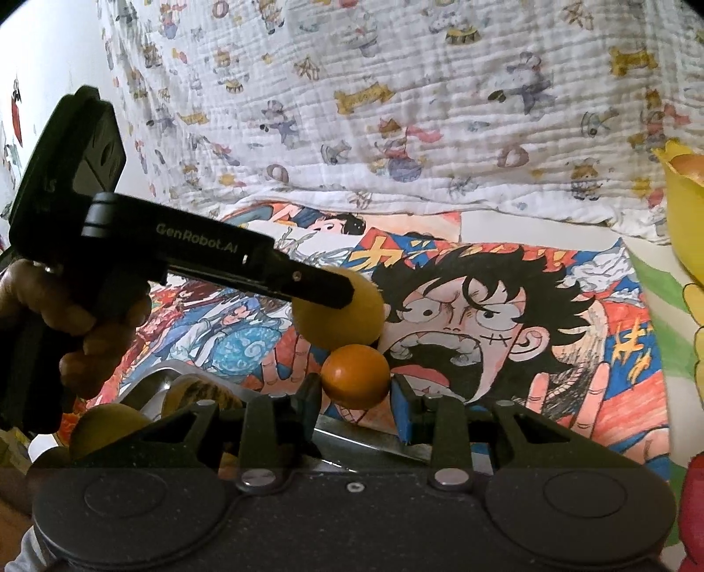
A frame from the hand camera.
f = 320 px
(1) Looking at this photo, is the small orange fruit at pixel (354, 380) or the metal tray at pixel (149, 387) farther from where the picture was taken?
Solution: the metal tray
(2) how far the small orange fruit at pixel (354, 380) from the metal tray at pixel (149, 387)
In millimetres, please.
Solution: 205 millimetres
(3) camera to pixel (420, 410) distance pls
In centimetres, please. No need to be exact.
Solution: 10 centimetres
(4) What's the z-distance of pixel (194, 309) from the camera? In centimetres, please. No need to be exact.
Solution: 32 centimetres
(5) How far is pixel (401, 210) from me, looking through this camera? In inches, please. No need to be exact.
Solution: 15 inches
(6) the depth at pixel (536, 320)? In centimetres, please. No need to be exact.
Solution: 20 centimetres
